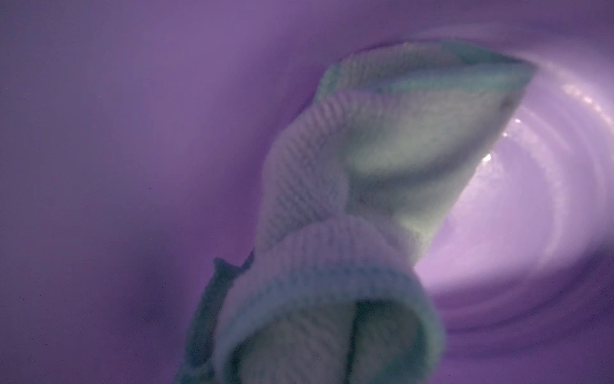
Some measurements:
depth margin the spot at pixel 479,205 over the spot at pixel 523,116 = 2.0 cm
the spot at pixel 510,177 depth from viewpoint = 8.1 cm
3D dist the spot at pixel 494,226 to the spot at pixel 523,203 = 1.4 cm
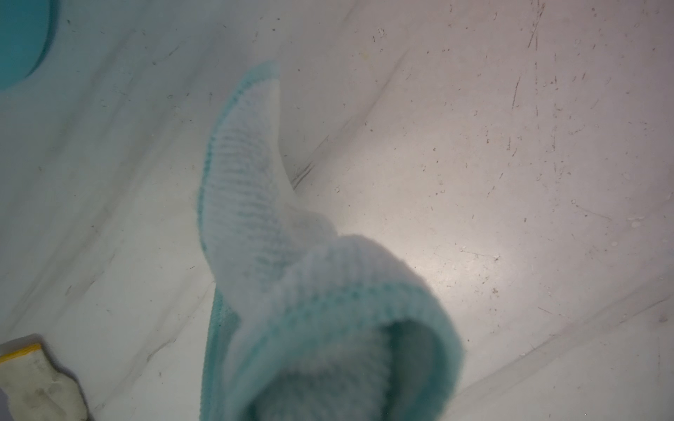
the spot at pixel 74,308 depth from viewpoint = 25.2 cm
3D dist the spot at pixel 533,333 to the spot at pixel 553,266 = 5.8 cm
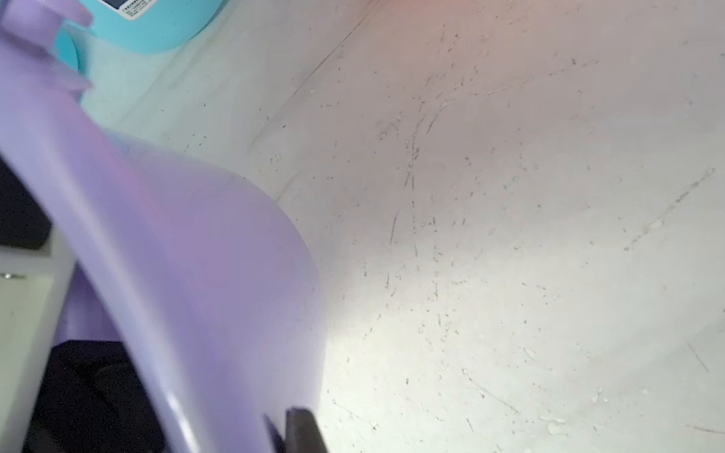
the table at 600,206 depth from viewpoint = 28.1 cm
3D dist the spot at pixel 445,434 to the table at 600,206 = 15.0 cm
